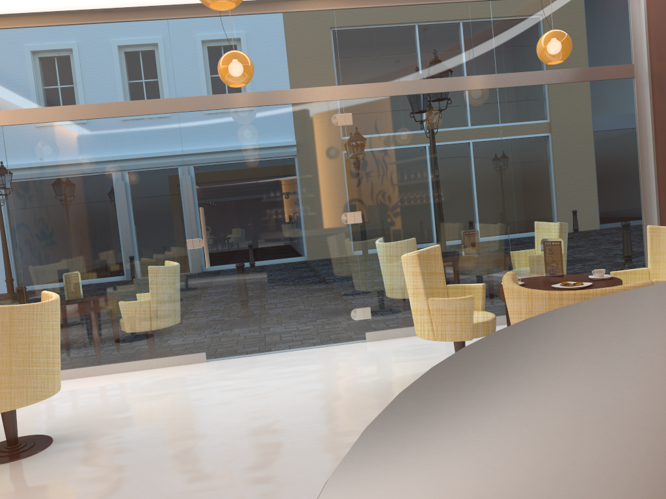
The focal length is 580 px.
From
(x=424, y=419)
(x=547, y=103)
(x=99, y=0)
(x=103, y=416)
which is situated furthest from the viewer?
(x=547, y=103)

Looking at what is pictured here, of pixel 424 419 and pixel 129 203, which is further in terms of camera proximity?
pixel 129 203

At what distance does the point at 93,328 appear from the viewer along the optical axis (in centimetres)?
566

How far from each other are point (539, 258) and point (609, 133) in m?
1.55

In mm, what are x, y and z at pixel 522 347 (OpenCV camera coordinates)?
(335, 174, 1019)

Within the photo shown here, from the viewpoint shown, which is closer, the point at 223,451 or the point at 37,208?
the point at 223,451

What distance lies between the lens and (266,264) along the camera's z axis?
230 inches

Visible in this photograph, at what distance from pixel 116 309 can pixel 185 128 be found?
1.91m

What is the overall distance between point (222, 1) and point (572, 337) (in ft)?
9.11

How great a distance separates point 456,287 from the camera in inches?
189

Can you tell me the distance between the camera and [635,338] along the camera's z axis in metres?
1.01

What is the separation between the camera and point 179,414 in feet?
14.0

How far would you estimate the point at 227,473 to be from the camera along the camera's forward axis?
3.18 m

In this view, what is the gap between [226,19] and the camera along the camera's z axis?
5666 mm

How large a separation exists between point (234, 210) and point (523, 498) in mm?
5415

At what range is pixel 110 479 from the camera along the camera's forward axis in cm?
324

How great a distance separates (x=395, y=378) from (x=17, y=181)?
3.99 metres

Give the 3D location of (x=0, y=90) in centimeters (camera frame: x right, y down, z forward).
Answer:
(-314, -150, 545)

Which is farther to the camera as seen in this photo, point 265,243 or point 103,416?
point 265,243

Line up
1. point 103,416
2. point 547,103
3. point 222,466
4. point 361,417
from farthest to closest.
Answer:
point 547,103
point 103,416
point 361,417
point 222,466

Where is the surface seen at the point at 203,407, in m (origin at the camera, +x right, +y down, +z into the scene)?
(-0.99, 1.20, 4.39)

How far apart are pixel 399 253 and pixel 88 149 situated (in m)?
3.24

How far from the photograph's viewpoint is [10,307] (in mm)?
3516
